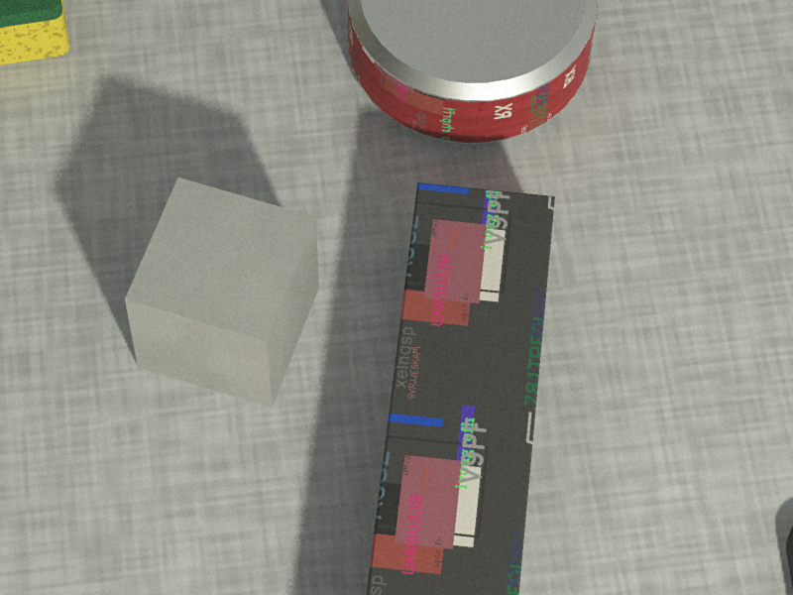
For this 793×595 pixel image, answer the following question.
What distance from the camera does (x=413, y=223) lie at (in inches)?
29.17

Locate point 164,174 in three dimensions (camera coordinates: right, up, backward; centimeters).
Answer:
(-7.9, 4.2, -78.9)

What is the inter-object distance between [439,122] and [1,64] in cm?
15.5

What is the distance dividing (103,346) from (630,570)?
0.608 feet

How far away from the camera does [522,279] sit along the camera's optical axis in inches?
28.79

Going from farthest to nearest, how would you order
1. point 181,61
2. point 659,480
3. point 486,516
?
1. point 181,61
2. point 659,480
3. point 486,516

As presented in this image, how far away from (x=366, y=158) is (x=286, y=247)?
8.1 centimetres

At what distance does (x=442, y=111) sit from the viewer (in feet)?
2.54

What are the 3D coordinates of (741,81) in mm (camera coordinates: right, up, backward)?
(120, 75, -810)

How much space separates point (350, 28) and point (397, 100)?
31 mm

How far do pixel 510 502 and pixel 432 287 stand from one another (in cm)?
7.7

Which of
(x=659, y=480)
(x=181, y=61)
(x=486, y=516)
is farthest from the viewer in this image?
(x=181, y=61)

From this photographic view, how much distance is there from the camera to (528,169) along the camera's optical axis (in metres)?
0.79

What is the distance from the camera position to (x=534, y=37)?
775mm

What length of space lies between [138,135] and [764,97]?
217 mm

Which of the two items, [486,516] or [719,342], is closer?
[486,516]

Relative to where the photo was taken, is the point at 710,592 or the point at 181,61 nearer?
the point at 710,592

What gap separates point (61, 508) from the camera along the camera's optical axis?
0.73 metres

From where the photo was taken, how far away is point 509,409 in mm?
710

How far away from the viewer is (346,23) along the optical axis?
0.82 m

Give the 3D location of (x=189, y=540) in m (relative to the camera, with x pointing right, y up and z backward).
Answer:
(-0.065, -0.076, -0.725)

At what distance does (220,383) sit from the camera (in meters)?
0.74
